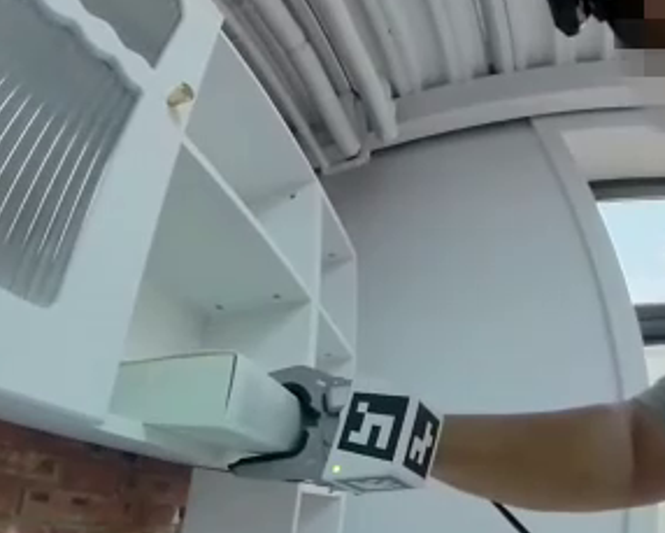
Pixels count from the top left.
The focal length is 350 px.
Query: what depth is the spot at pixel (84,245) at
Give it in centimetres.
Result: about 20.8 centimetres
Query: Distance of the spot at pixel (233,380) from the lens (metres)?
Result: about 0.235 metres
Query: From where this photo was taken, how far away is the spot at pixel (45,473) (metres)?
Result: about 0.329 metres
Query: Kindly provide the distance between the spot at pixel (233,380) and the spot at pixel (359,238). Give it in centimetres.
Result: about 131.9 centimetres
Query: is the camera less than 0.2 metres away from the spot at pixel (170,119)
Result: no
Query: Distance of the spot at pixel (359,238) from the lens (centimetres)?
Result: about 152.8 centimetres
